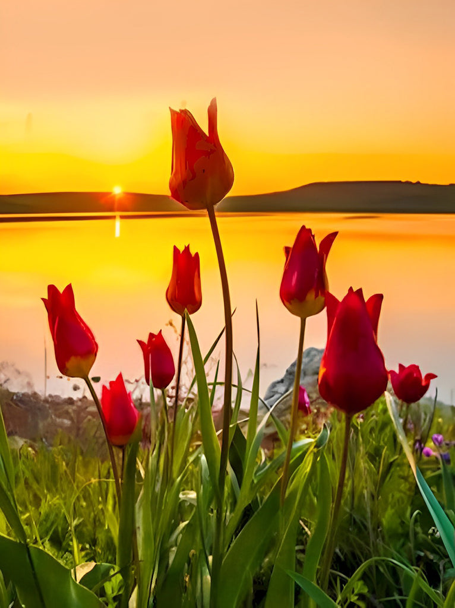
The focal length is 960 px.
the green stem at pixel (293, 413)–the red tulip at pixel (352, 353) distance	8.0 cm
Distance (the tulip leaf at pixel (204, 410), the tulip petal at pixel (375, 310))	12.4 cm
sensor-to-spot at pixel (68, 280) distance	84.9 cm
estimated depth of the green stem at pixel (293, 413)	61.0 cm
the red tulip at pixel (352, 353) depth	54.9 cm
